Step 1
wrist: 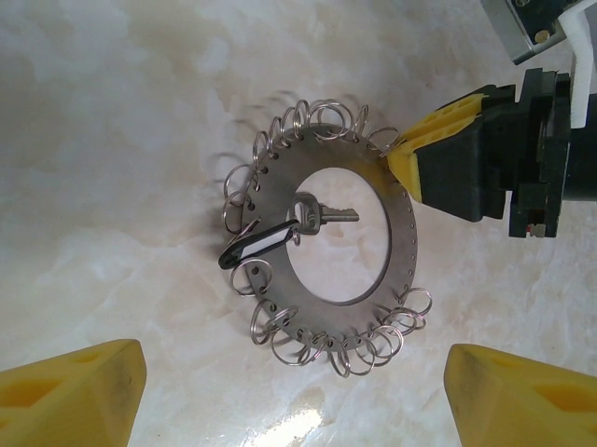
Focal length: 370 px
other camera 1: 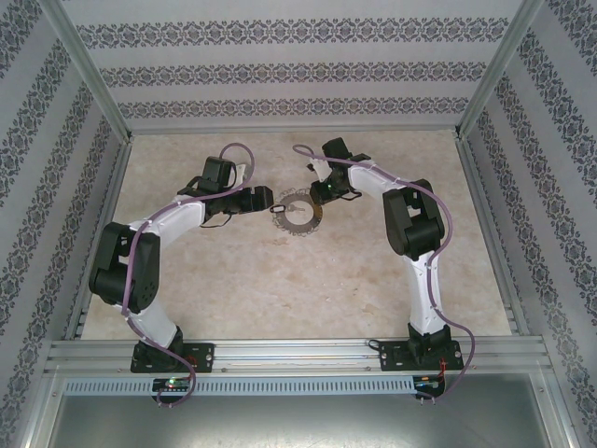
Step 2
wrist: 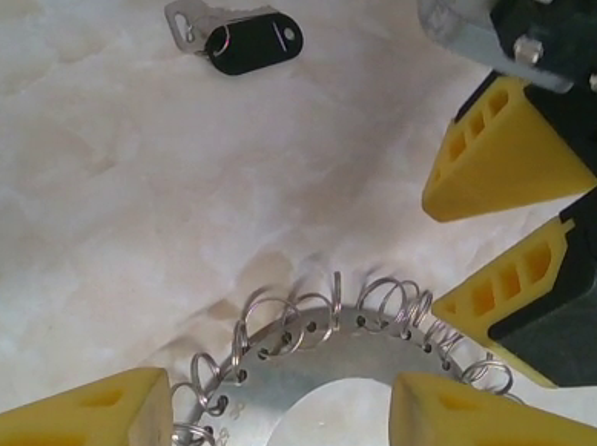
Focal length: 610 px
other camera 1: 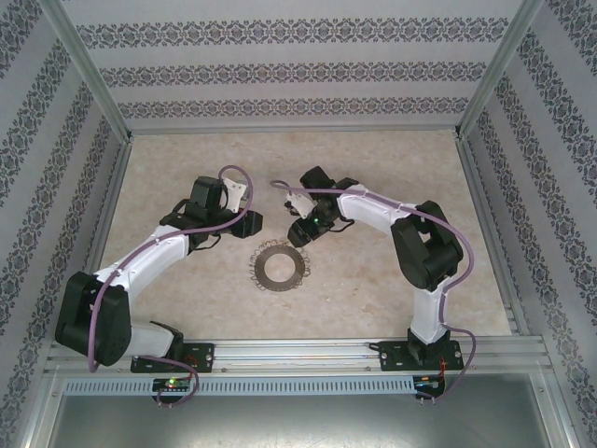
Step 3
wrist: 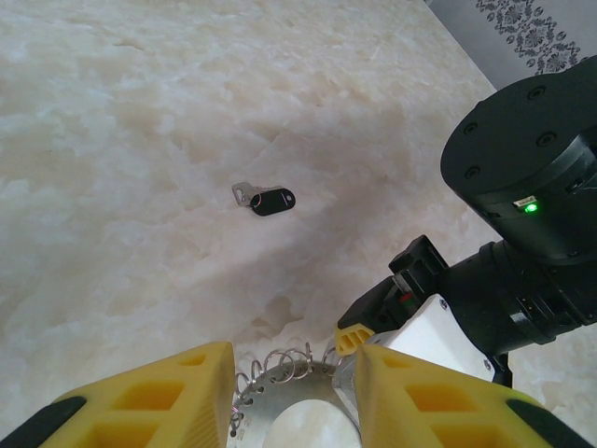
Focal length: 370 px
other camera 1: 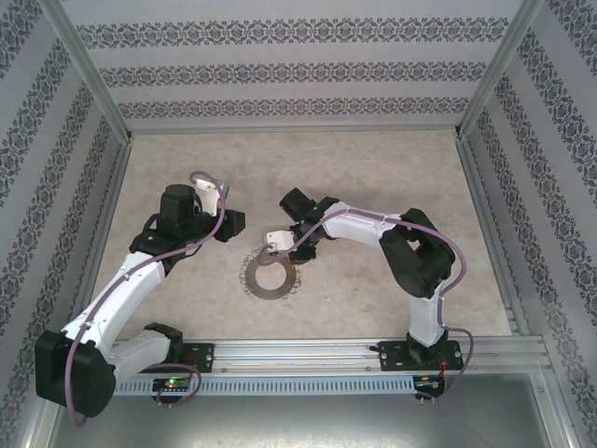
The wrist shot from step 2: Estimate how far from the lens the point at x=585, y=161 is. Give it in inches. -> 7.9 inches.
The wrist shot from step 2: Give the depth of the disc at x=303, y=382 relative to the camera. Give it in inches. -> 9.3 inches.
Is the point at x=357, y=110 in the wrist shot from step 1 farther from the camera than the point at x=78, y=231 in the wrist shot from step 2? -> Yes.
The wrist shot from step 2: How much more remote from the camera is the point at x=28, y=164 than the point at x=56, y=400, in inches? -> 5.1 inches.
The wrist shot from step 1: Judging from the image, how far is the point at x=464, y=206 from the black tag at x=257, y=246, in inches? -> 4.9 inches.
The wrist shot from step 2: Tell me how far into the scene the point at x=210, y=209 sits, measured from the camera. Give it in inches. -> 9.3 inches.
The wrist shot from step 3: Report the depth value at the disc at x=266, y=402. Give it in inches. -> 10.5 inches.
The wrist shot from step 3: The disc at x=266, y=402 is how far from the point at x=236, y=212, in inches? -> 6.3 inches.
